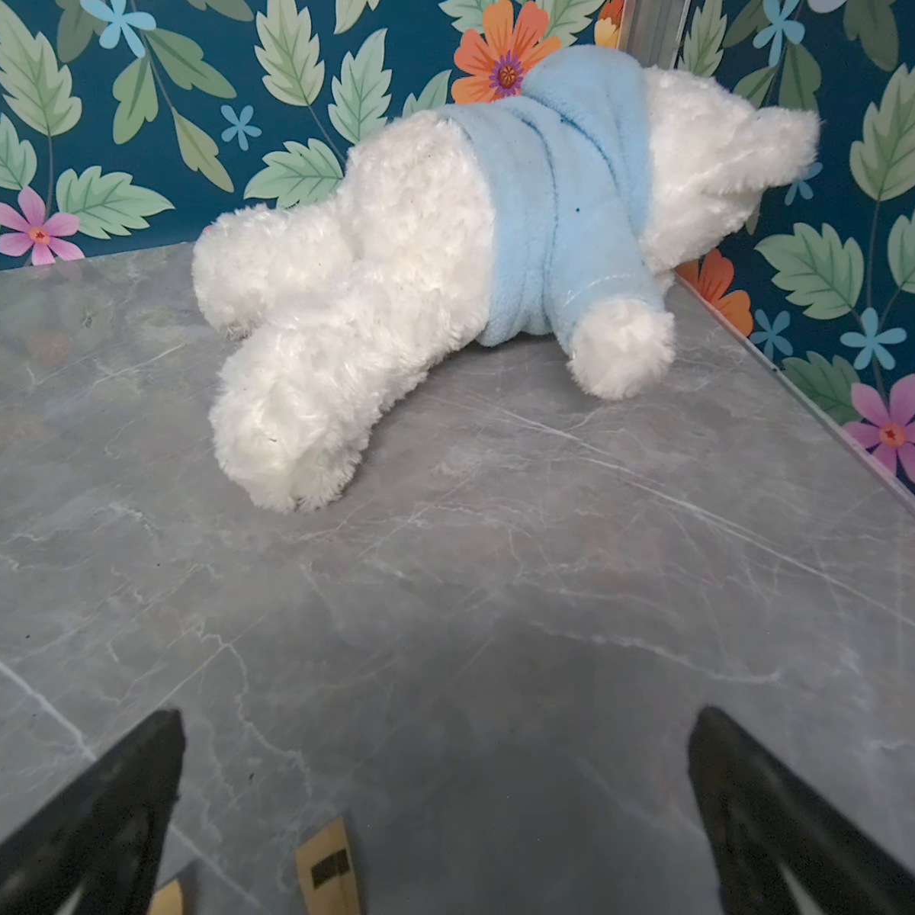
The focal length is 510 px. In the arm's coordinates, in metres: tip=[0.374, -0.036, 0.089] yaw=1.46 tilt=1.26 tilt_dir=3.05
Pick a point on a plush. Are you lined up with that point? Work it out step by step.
Plush: pixel (512, 217)
Where the gripper would land, going straight down: (436, 834)
Gap right in the image ≈ 0.037 m
Gap up in the image ≈ 0.182 m
Image right, in the arm's axes = (cos(yaw), sin(yaw)) = (cos(1.46), sin(1.46)) = (0.111, 0.994)
Image up, in the arm's axes = (-sin(yaw), cos(yaw)) = (-0.994, 0.111)
Move = gap right × image right + gap up × image up = 0.037 × (0.111, 0.994) + 0.182 × (-0.994, 0.111) = (-0.177, 0.057) m
Target = tip + move = (0.374, -0.036) + (-0.177, 0.057) = (0.197, 0.021) m
Distance to move = √((-0.177)² + 0.057²) = 0.186 m
Lined up (within 0.02 m)? 0.186 ≥ 0.02, so no
